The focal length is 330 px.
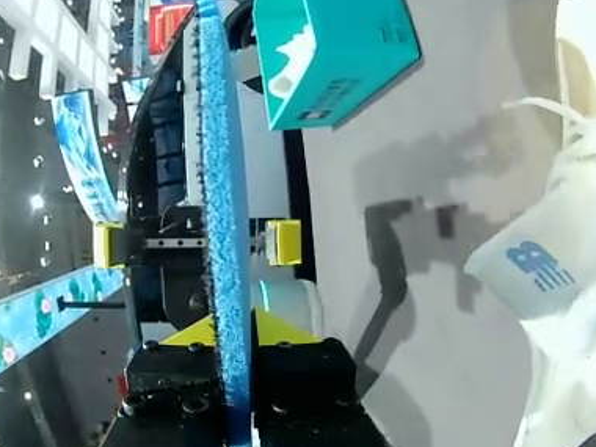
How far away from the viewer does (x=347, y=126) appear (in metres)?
0.627

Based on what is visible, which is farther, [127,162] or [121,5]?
[121,5]

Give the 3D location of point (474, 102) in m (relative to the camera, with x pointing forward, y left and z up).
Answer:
(0.287, -0.183, 0.114)

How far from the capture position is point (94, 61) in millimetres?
5823

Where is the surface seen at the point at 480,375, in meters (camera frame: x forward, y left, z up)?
(0.306, -0.212, -0.173)

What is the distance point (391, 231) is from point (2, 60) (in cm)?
710.8

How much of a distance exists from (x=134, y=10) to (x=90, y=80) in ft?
6.631

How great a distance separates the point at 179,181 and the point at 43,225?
4933mm

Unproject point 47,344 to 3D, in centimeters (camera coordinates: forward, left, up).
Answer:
(522.0, 507.3, -275.6)

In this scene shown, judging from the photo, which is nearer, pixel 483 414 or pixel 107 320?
pixel 483 414

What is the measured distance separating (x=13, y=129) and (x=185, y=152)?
15.986 ft

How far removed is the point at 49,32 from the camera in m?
4.768

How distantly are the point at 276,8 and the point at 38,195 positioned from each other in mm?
6796

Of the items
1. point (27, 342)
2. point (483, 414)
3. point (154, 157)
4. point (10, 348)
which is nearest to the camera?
point (483, 414)

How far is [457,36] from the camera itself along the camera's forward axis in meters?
0.280

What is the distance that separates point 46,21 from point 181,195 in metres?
6.172

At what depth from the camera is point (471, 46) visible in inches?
10.48

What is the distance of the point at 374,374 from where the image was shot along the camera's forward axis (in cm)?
59.7

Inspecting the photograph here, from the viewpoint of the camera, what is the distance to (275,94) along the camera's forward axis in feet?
1.980

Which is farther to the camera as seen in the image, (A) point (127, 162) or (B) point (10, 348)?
(B) point (10, 348)

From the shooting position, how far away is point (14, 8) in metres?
3.607

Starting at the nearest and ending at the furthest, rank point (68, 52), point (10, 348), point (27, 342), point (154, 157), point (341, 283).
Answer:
point (341, 283), point (154, 157), point (10, 348), point (27, 342), point (68, 52)

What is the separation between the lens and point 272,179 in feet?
8.593
